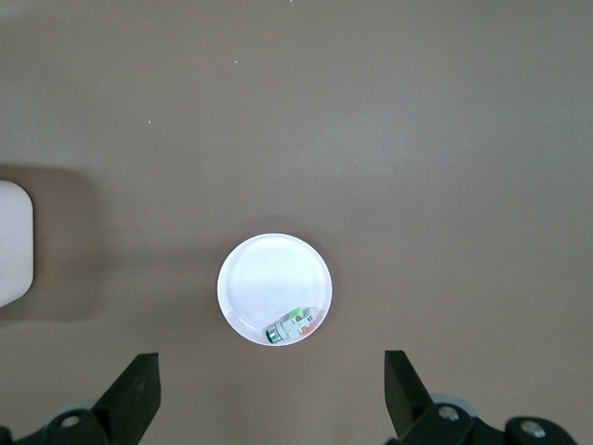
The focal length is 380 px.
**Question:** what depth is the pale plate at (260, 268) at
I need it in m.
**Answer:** 0.625 meters

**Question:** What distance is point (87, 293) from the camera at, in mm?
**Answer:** 638 millimeters

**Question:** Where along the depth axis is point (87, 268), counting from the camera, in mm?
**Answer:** 634 millimeters

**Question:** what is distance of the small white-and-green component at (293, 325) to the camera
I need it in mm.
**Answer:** 602 millimeters

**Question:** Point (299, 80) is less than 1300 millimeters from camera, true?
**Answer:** Yes

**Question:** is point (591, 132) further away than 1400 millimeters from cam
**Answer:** No

